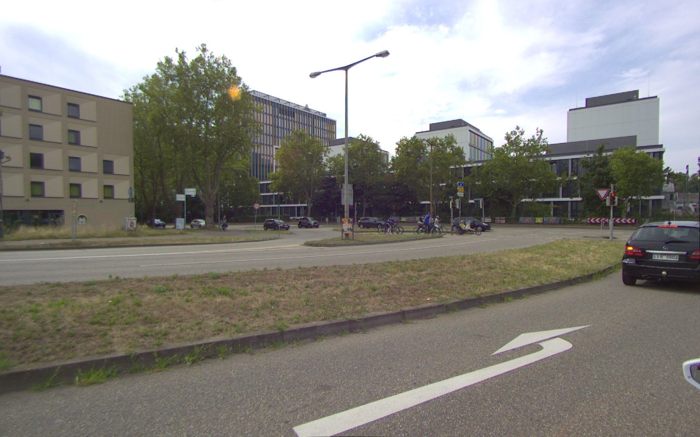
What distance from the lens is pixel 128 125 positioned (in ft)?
141

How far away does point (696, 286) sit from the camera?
338 inches

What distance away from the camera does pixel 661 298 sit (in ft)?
23.8

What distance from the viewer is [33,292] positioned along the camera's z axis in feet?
17.1

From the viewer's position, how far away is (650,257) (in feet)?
28.2

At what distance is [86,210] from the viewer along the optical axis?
3967 centimetres

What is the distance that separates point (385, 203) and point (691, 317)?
178ft

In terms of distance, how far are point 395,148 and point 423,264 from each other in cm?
5046

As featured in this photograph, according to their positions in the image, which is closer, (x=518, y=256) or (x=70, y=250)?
(x=518, y=256)

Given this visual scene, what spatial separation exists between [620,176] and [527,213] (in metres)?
12.1

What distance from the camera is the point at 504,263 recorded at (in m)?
10.4

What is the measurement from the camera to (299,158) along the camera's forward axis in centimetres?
6932

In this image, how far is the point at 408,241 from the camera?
818 inches

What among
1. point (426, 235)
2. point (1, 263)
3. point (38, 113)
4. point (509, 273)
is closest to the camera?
point (509, 273)

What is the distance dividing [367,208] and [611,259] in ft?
169

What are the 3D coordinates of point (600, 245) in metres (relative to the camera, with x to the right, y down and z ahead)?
(11.88, 1.11, 17.19)

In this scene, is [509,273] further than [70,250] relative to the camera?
No

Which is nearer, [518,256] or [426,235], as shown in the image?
[518,256]

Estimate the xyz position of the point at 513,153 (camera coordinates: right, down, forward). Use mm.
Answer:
(21500, -8721, 47951)

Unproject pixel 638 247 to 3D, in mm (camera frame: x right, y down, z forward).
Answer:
(6979, 621, 8752)

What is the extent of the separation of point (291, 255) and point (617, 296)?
9.35 metres

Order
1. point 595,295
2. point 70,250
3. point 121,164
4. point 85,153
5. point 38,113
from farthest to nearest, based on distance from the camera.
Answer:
point 121,164, point 85,153, point 38,113, point 70,250, point 595,295

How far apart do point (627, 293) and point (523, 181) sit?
137 ft
